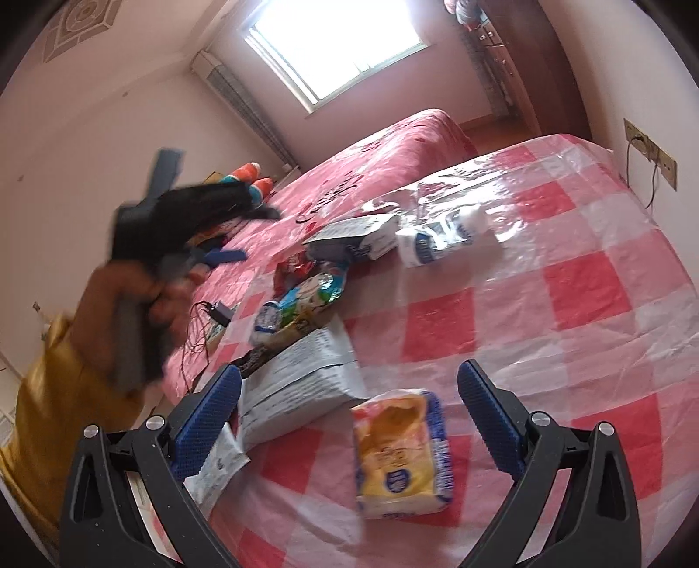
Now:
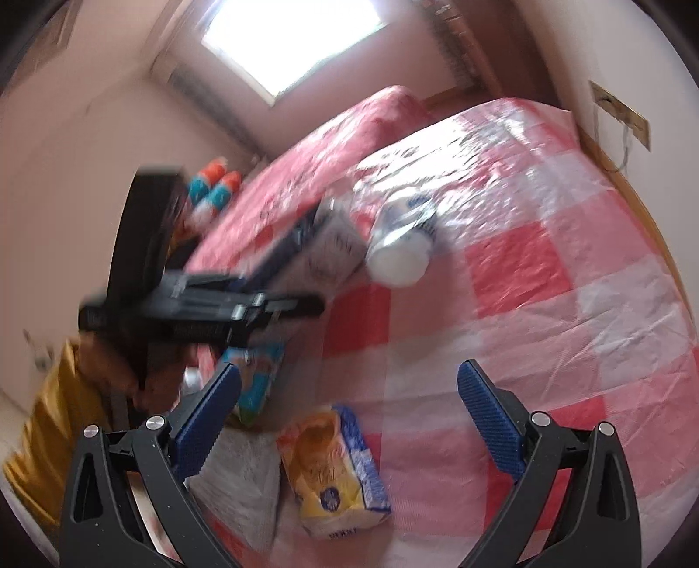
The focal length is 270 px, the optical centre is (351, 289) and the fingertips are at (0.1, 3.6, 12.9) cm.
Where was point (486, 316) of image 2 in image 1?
[565, 329]
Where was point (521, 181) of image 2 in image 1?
[585, 214]
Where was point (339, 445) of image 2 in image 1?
[422, 431]
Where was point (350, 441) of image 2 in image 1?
[432, 429]
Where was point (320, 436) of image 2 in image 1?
[400, 418]
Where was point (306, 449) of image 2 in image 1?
[382, 428]
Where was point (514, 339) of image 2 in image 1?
[590, 348]
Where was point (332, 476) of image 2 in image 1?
[406, 459]
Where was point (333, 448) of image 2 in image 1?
[413, 432]
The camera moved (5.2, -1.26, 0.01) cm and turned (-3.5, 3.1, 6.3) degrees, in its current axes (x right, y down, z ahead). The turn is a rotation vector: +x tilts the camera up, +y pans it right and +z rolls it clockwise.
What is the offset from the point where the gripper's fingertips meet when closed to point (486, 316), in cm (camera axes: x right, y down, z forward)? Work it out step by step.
Same point in image 1: (565, 329)
Lens distortion: too large to triangulate
Depth ≈ 13.1 cm
Right of the camera ≈ 7.2 cm
Down from the camera ≈ 1.4 cm
Offset = (right, down, depth) − fingertips = (7.2, 1.4, 13.1) − (0.1, 3.6, 12.9) = (7.1, -2.2, 0.2) cm
Between the fingers? no
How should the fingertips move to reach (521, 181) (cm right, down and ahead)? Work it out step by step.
Same point in image 1: (585, 214)
Lens distortion: too large to triangulate
Depth ≈ 16.0 cm
Right of the camera ≈ 12.6 cm
Down from the camera ≈ -8.1 cm
Offset = (right, down, depth) − fingertips = (12.6, -8.1, 16.0) − (0.1, 3.6, 12.9) = (12.5, -11.7, 3.1) cm
Between the fingers? no
